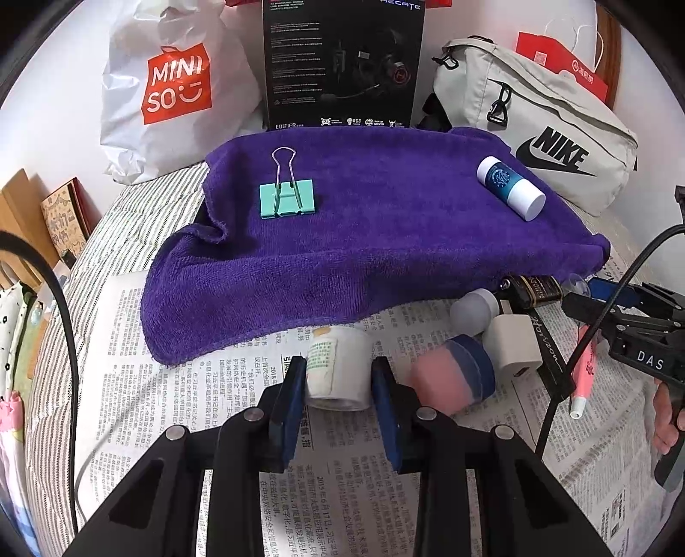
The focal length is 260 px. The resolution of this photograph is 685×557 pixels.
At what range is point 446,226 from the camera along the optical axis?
0.19 meters

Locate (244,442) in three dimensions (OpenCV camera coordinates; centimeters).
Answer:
(-2.6, 4.0, 6.1)

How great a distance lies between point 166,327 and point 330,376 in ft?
0.30

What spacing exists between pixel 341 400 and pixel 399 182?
20.4cm

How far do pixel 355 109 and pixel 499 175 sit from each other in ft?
0.72

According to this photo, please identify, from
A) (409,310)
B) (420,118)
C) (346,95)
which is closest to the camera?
(409,310)

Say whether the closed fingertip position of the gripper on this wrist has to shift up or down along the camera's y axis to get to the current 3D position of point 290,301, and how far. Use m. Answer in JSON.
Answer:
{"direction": "up", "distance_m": 0.033}

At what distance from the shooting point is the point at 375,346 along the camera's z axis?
0.14 m

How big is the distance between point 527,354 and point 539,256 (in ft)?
0.25

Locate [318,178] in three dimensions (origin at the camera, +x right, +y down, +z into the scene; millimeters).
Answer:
(-19, -112, 228)

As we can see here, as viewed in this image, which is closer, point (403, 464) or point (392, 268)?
point (403, 464)

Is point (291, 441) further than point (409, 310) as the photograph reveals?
No

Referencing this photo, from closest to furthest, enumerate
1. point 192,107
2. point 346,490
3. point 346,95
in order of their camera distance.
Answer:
1. point 346,490
2. point 192,107
3. point 346,95

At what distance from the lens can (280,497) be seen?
0.284 ft

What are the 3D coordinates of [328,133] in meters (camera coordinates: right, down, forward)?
(-0.011, -0.176, 0.242)

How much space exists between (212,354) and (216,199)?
0.11m

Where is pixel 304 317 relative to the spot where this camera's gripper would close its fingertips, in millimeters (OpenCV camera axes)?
(-18, -25, 5)

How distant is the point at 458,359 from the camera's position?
111mm

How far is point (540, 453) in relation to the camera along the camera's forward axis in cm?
9.0

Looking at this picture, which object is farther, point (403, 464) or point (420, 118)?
point (420, 118)

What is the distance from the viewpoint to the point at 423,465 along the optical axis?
6.1cm

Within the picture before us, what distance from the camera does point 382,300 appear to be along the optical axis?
13.7 cm

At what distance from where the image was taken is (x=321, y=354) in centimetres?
10.5

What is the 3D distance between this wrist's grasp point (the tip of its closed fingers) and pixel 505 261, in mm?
114

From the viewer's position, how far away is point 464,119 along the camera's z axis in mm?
283

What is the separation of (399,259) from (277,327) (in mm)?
71

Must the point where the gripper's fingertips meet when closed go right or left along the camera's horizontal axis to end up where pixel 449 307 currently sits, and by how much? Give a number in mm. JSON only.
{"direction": "right", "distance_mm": 67}
